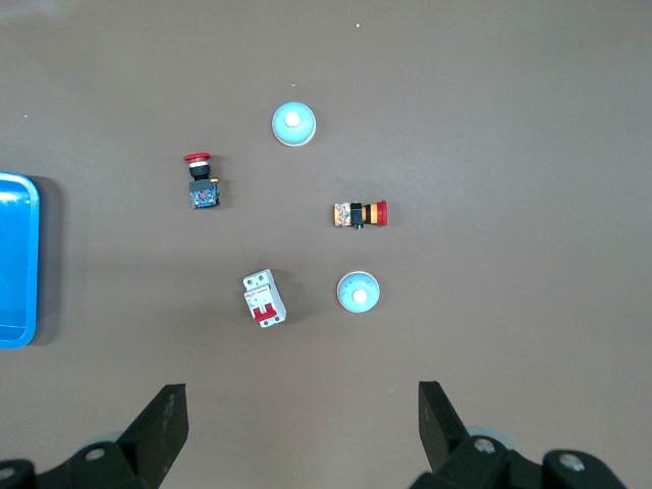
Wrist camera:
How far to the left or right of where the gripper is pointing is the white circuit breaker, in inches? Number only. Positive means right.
-2.8
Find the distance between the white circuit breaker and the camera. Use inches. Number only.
21.5
